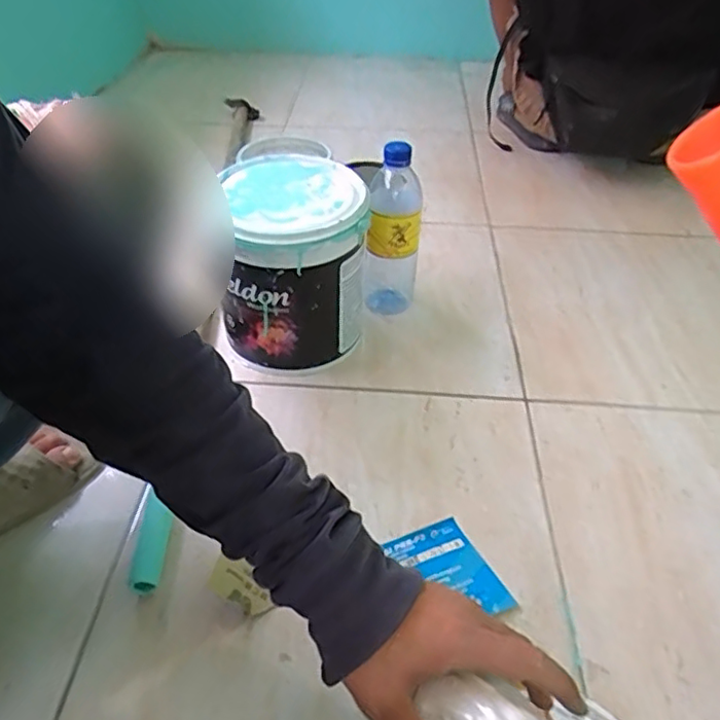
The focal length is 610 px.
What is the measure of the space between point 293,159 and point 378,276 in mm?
202

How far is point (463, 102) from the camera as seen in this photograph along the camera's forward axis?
1.50 m

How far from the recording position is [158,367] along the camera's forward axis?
0.32 m

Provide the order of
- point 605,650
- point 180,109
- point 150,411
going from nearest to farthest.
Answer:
point 150,411 → point 605,650 → point 180,109

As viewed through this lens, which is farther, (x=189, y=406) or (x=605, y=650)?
(x=605, y=650)

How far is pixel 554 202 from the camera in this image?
109.9cm

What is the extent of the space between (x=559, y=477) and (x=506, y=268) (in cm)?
39.8

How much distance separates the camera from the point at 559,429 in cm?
69.6

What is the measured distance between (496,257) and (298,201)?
1.321 feet

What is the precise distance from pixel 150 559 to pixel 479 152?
1060mm

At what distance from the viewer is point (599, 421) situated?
71.3cm

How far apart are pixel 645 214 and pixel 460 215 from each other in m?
0.34

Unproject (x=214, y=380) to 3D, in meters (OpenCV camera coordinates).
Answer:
(-0.081, 0.011, 0.337)

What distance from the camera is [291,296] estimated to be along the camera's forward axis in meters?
0.66

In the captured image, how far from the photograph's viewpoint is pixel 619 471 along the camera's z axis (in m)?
0.65

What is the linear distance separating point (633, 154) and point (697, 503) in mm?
762

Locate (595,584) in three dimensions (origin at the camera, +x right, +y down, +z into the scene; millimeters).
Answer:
(207, 199, 548)

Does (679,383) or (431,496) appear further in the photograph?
(679,383)

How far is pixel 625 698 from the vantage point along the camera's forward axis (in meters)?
0.48

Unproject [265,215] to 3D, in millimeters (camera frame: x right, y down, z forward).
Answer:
(-99, -151, 639)

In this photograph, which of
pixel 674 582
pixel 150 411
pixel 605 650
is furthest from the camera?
pixel 674 582

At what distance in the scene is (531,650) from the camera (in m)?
0.33

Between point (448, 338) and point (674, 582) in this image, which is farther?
point (448, 338)
